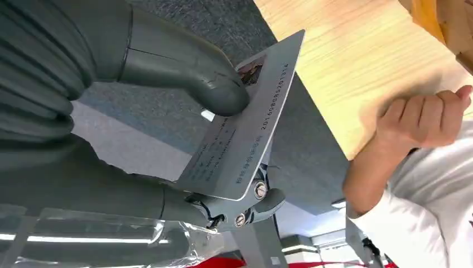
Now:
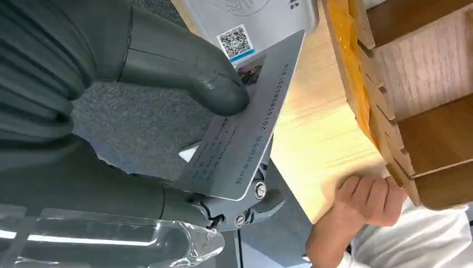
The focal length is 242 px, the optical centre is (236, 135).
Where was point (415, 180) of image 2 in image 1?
out of view
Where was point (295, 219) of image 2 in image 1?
[325, 167]
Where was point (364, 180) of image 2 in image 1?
[412, 101]
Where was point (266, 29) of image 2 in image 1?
out of view
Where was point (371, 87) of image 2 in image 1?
out of view
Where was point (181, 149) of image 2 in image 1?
[204, 108]
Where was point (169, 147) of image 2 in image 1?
[192, 107]
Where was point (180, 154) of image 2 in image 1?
[204, 113]
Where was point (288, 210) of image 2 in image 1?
[317, 159]
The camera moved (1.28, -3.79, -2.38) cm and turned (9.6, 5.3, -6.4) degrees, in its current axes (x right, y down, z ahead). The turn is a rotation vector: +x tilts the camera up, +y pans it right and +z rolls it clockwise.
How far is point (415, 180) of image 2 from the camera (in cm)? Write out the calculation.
Match in image 1: out of view, so can't triangulate
Estimated depth ≈ 20.4 cm
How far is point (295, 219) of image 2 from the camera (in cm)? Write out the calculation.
Match in image 1: (325, 167)
Lens distortion: small
With the camera's turn undone = (325, 167) rotated by (-9.6, -5.3, 6.4) degrees = (297, 217)
Parallax in x = 297 − 295 = 2 px, too small to triangulate
Estimated depth ≈ 255.2 cm
